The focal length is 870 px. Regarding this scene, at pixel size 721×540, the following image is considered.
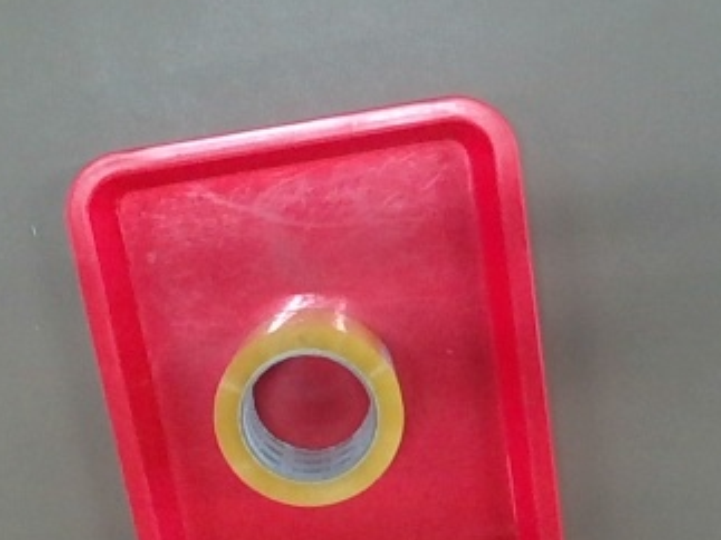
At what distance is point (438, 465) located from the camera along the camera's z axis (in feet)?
1.836

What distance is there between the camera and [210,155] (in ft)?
1.652

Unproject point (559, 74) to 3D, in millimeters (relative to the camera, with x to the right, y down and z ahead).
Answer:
(118, -116, 522)

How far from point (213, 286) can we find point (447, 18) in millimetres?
214

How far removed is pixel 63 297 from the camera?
54.0 cm

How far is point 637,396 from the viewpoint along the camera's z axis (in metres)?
0.554

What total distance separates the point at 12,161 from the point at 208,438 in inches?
8.34

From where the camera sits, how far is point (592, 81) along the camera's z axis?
523mm

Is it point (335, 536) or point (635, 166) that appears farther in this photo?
point (335, 536)

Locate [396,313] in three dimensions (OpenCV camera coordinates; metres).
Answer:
(0.022, 0.028, 0.543)

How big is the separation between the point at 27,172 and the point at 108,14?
0.353ft

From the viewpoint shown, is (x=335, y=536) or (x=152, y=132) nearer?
(x=152, y=132)

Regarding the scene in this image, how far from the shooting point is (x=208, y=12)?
0.514 meters

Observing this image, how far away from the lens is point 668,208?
0.536m

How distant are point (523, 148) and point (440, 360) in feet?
0.461

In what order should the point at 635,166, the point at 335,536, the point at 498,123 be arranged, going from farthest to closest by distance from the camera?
the point at 335,536, the point at 635,166, the point at 498,123

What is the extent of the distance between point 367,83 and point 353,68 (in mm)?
12

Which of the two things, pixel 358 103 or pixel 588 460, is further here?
pixel 588 460

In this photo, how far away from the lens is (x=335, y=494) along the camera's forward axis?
1.670ft

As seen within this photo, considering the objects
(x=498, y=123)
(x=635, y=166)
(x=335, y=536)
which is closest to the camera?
(x=498, y=123)

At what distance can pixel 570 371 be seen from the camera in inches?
21.70

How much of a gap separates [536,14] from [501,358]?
0.681 ft

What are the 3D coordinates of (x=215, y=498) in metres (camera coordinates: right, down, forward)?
(-0.096, 0.151, 0.561)
